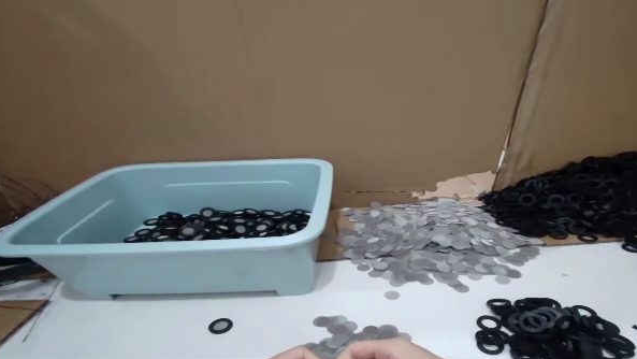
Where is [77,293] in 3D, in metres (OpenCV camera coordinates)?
(-0.281, 0.176, 0.401)

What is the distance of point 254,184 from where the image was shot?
0.53 m

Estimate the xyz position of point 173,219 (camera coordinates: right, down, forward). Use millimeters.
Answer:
(-218, 82, 538)

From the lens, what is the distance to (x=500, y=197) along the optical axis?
52.3cm

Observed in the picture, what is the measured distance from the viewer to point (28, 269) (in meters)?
0.42

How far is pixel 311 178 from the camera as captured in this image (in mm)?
511

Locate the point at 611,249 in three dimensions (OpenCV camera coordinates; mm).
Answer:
(382, 116, 402)

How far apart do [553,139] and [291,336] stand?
0.53m

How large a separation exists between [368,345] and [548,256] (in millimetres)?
320

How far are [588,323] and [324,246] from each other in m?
0.32

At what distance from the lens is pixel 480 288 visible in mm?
353

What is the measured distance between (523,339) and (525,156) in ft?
1.29

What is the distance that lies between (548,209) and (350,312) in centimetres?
36.9

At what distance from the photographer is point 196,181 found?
52.7 cm

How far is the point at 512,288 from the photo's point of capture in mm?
347

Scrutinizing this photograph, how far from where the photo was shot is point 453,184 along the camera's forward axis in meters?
0.62

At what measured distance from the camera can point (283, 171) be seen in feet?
1.68
